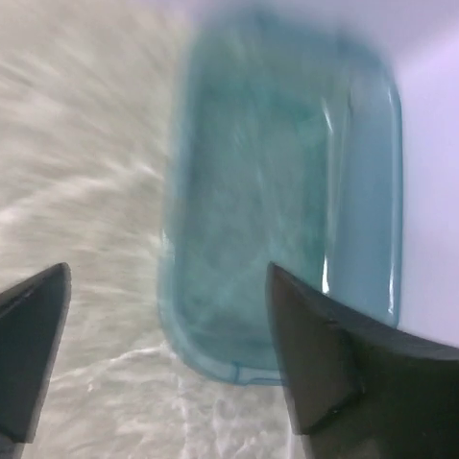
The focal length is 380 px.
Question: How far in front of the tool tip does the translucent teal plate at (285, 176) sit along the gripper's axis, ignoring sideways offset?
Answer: Roughly 260 mm

